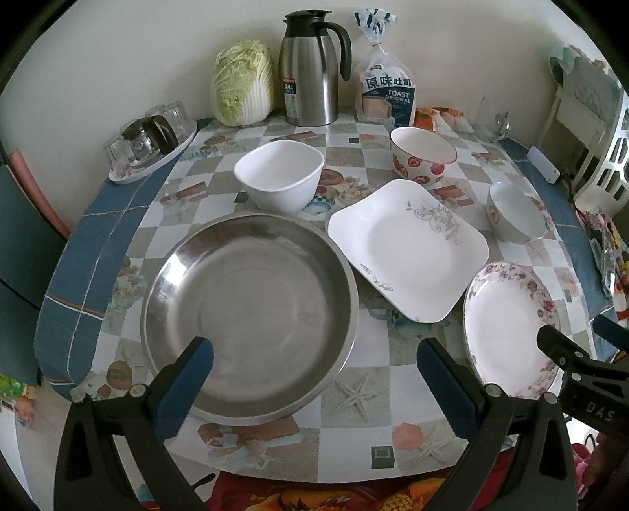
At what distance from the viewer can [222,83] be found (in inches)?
14.17

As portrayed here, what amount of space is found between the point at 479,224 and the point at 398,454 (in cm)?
33.3

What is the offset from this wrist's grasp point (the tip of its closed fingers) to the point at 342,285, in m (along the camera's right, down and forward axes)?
(0.029, -0.019, 0.107)

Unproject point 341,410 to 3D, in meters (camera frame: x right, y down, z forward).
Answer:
(0.026, 0.130, 0.197)

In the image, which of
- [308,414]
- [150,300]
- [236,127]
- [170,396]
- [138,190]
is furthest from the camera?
[236,127]

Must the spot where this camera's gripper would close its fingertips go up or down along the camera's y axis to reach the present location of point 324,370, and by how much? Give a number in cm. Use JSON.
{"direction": "down", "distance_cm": 5.3}

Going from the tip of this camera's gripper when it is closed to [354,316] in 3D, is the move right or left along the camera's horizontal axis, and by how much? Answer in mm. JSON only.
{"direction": "right", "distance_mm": 37}

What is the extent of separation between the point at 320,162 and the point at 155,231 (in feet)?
0.907

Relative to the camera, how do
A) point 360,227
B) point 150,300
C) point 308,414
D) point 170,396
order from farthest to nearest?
point 360,227
point 150,300
point 308,414
point 170,396

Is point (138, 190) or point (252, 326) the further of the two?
point (138, 190)

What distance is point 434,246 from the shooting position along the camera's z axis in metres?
0.281

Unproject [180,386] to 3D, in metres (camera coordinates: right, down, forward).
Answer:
(-0.050, 0.044, 0.072)

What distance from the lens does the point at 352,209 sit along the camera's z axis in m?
0.287

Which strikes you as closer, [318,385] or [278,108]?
[318,385]

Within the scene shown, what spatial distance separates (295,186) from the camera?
10.47 inches

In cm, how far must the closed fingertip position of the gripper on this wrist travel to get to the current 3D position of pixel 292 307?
12.6

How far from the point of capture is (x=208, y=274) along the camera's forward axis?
0.279m

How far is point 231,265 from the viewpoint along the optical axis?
285 millimetres

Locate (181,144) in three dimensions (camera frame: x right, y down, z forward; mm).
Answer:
(-307, -290, 442)

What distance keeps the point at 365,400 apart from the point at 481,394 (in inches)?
6.34

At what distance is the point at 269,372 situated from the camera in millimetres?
219

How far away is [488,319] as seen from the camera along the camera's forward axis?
0.225 metres

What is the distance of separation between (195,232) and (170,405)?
9.73 inches

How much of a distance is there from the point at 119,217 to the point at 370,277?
0.468m

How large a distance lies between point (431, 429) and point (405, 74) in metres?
0.592

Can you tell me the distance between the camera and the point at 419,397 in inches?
7.74

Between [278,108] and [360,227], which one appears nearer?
[360,227]
